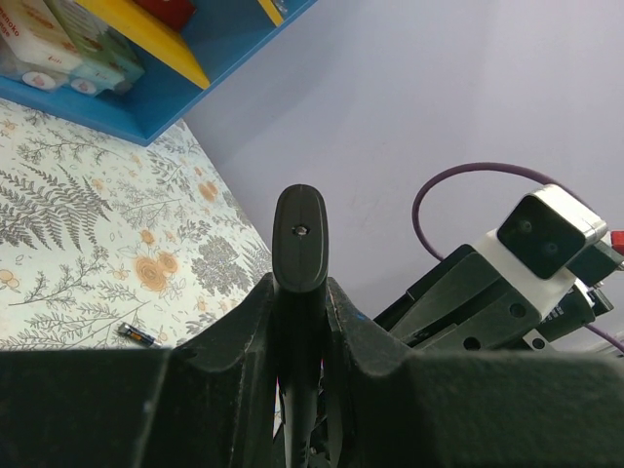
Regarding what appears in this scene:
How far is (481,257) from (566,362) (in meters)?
0.205

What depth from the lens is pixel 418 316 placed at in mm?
205

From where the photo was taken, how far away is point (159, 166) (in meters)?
0.587

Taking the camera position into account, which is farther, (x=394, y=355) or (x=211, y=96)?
(x=211, y=96)

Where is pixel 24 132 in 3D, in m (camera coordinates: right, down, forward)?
(-0.283, -0.107, 0.383)

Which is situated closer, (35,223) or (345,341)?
(345,341)

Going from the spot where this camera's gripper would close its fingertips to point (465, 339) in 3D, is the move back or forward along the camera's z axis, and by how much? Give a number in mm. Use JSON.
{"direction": "forward", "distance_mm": 50}

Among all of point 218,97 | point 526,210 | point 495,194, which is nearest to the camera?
point 526,210

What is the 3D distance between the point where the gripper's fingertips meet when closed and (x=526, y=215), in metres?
0.152

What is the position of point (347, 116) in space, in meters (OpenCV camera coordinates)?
(0.087, -0.243, 0.766)

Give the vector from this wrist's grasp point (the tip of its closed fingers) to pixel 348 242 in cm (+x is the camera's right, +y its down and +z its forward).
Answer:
(9.3, -0.8, 64.5)

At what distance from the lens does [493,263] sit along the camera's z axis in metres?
0.228

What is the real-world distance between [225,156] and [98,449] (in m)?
0.843

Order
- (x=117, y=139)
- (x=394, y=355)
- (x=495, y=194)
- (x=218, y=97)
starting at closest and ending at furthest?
(x=394, y=355)
(x=117, y=139)
(x=495, y=194)
(x=218, y=97)

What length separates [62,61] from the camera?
409mm

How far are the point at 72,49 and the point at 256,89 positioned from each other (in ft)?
1.398

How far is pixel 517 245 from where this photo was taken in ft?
0.750

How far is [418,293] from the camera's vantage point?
0.235m

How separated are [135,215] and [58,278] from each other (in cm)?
15.4

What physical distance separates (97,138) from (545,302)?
51.2 centimetres

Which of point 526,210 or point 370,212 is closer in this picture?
point 526,210

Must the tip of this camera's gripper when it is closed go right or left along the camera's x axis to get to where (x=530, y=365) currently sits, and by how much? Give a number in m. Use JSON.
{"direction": "right", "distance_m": 0.021}

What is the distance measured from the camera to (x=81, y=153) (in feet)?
1.450

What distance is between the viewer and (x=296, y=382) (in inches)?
4.34

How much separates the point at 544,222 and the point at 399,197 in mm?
556

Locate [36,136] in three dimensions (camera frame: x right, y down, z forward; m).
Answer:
(-0.280, -0.106, 0.395)

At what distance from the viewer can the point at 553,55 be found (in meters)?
0.672
